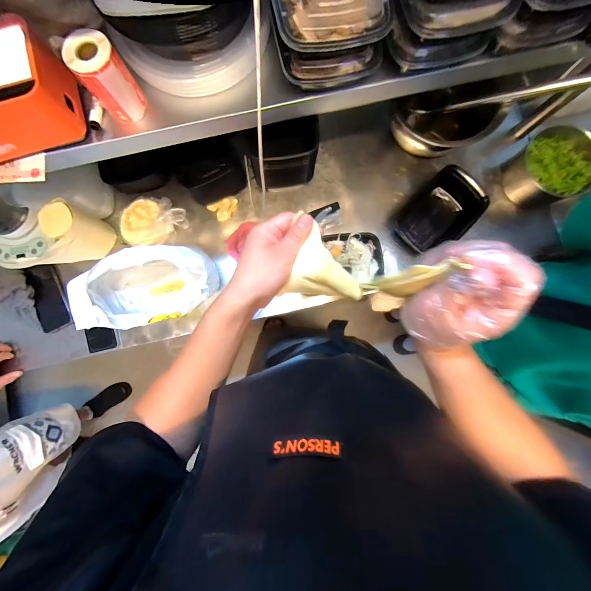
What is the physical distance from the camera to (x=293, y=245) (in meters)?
0.339

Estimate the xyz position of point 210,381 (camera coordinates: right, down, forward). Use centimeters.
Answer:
(-10.6, 10.7, 35.0)

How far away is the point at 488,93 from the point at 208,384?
0.853 meters

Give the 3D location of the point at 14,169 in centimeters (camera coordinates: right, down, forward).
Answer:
(-43.2, -19.3, 43.1)

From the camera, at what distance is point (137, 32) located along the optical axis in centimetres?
36.1

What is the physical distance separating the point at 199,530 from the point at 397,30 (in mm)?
601

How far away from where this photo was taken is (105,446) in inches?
11.06

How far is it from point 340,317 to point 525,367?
920 millimetres

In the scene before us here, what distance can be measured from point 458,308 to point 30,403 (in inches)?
78.72

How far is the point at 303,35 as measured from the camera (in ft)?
1.150

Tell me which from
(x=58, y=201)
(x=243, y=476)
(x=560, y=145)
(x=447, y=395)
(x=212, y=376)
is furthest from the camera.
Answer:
(x=560, y=145)

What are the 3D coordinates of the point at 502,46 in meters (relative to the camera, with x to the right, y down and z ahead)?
(0.313, -0.377, 0.424)

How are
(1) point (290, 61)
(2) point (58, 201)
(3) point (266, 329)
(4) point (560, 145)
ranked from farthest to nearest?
(3) point (266, 329)
(4) point (560, 145)
(2) point (58, 201)
(1) point (290, 61)

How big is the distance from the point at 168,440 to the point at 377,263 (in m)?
0.551

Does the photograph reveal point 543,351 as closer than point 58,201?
Yes

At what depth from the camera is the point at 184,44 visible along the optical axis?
400 millimetres

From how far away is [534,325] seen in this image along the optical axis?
1.619ft

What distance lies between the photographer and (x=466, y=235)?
738 mm

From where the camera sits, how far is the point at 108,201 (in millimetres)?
714

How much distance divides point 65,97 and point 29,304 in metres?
0.547

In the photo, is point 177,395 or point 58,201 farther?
point 58,201

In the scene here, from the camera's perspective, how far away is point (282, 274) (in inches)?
13.29

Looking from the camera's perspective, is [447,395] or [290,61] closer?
[447,395]
